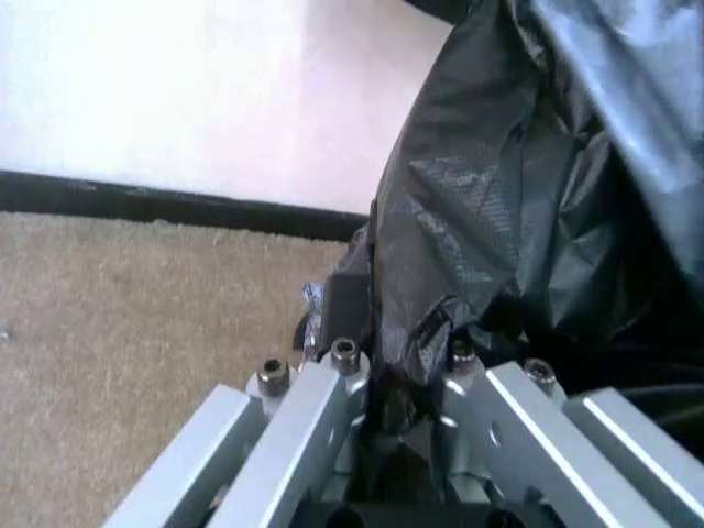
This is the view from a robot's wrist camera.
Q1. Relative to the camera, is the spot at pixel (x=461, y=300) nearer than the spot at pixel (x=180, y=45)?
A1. Yep.

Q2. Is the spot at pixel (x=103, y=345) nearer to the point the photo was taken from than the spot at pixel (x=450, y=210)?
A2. Nope.

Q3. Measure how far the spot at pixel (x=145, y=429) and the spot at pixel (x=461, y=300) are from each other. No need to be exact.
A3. 45 cm.

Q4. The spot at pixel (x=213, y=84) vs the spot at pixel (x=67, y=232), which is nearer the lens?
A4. The spot at pixel (x=213, y=84).

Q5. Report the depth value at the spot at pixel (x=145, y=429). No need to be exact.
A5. 42 cm.

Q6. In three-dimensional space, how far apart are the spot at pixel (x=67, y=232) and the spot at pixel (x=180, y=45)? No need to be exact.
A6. 28 cm.

